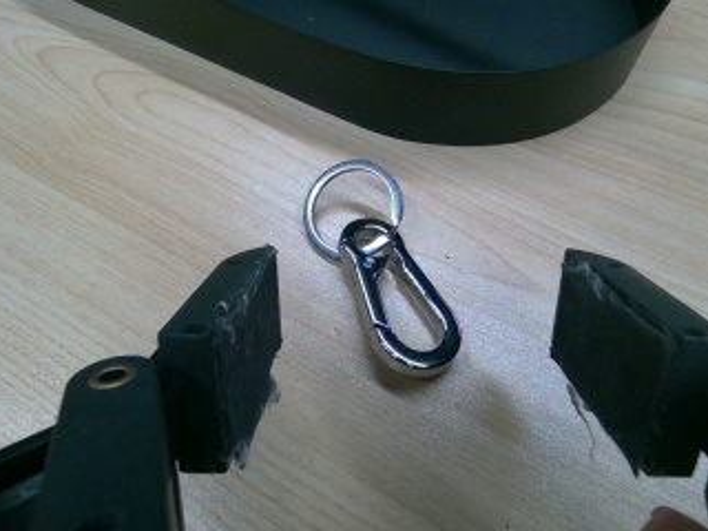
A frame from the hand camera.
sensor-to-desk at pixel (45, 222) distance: 15.2 centimetres
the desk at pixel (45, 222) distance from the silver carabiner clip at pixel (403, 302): 11.3 centimetres
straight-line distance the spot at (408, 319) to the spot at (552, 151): 7.9 centimetres
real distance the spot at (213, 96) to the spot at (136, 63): 3.8 centimetres
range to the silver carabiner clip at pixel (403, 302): 13.3 centimetres
